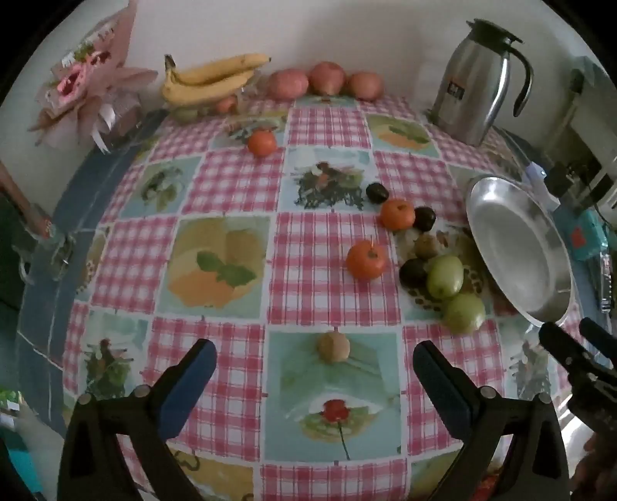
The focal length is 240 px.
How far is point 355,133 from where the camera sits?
316 mm

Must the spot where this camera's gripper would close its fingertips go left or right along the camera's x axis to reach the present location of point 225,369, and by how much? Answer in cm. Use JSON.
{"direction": "left", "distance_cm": 7.5}

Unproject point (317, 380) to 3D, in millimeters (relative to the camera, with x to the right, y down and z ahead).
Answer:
(5, 90, 180)

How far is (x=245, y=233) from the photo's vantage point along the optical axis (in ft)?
0.785

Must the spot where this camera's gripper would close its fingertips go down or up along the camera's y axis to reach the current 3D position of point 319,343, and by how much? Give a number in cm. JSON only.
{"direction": "down", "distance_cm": 2.3}

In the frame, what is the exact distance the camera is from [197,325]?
19.7 centimetres

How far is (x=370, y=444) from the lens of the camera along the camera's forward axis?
15.3cm

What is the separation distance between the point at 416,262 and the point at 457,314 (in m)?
0.062

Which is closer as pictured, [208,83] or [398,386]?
[398,386]

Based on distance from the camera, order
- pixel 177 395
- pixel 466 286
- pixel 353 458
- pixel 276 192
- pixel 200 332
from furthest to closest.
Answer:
pixel 276 192
pixel 466 286
pixel 200 332
pixel 353 458
pixel 177 395

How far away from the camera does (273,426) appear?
162mm

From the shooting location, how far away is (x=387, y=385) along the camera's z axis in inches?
6.99

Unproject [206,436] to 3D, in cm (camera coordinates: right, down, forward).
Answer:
(-9.2, 14.3, 15.2)

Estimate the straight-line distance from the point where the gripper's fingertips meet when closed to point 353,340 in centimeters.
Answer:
7.8

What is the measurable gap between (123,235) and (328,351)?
0.292 meters

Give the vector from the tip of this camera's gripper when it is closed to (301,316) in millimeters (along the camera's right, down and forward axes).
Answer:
(-9, 5, 74)

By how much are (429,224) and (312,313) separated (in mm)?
155

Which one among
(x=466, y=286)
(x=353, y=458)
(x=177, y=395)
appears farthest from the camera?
(x=466, y=286)

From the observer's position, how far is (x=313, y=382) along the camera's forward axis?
7.06 inches

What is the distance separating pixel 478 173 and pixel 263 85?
0.453 meters

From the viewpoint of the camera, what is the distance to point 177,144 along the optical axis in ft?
1.030

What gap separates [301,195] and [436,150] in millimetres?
247

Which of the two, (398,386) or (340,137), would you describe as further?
(340,137)

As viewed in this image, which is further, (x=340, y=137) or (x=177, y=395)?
(x=340, y=137)

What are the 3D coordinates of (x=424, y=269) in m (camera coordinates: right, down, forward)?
(0.105, -0.001, 0.204)

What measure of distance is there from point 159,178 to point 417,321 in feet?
1.255

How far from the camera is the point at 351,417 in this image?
16.6 centimetres
